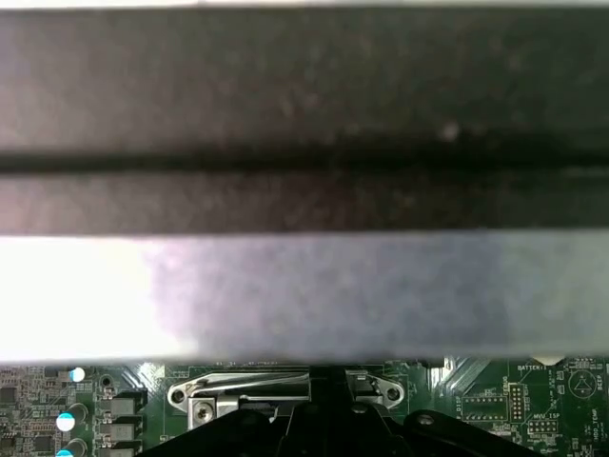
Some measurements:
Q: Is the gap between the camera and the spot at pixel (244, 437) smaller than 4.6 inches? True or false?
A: True.
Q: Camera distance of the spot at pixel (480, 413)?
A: 6.5 inches.
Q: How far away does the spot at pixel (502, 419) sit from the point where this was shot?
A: 6.5 inches.
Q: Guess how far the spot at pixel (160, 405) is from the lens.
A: 6.4 inches.
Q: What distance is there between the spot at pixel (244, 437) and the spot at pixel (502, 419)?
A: 5.1 inches.
